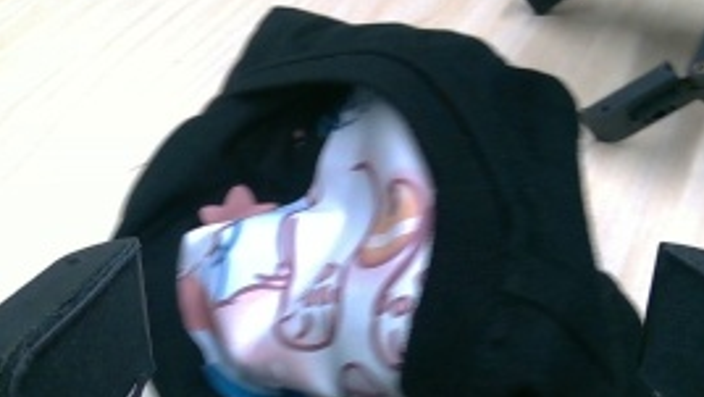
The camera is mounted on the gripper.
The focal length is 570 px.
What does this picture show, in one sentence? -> It shows a blurry close view of an open black fabric item with a shiny, printed white item inside it, seen between two dark gripper jaws.
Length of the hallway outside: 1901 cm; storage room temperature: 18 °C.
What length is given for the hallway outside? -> The hallway outside is given as 1901 cm long.
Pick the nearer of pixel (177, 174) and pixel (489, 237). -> pixel (489, 237)
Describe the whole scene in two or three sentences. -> A black fabric item with an opening lies on a pale, wood-like surface, and a shiny white item with colourful printed designs shows inside it, next to something pinkish-red. Dark gripper jaws appear at the left and right edges, and other dark objects are visible at the upper right. The image is somewhat blurry.
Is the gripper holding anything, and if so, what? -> The gripper doesn't appear to be holding anything, as its jaws are wide apart.
